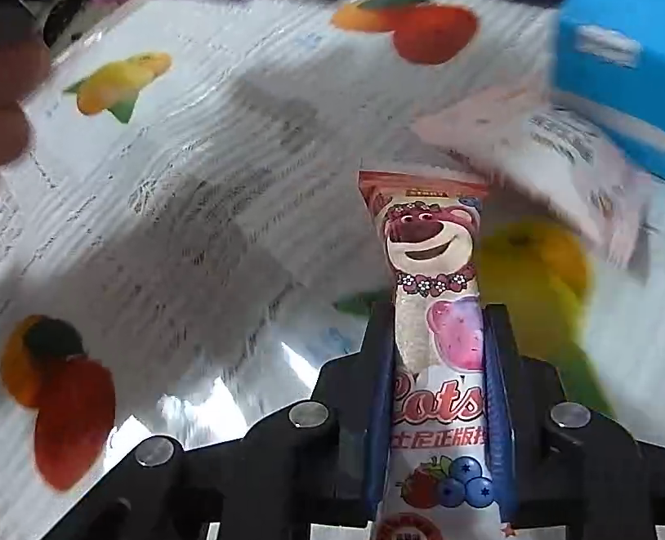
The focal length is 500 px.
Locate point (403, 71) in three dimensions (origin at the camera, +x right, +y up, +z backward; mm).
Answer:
(31, 90, -215)

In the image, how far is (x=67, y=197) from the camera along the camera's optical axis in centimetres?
23.0

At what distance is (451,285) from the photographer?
113 millimetres

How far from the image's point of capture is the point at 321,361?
0.498 feet

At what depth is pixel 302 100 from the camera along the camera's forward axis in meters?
0.220

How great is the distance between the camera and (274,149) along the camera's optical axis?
0.207 m

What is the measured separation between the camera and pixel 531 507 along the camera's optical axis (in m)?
0.064

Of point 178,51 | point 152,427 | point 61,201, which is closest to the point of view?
point 152,427

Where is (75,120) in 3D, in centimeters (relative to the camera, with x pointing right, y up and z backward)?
(-15.8, 8.0, -26.4)

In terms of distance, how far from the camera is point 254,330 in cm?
16.4

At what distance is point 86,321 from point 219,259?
0.213ft

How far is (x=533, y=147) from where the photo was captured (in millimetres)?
151

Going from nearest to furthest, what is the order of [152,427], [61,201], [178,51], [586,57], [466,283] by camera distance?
[466,283]
[586,57]
[152,427]
[61,201]
[178,51]

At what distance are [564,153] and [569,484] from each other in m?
0.115

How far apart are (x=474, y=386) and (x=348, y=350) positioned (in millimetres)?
57

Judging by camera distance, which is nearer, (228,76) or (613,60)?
(613,60)

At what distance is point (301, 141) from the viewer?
0.675 ft

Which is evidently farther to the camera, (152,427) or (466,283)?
(152,427)

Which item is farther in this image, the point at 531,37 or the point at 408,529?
the point at 531,37

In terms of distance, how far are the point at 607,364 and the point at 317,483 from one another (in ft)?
0.319

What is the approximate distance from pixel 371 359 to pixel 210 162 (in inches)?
5.67

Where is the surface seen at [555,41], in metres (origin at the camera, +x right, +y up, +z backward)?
(0.070, 0.073, -0.138)

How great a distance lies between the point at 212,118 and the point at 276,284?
103 millimetres
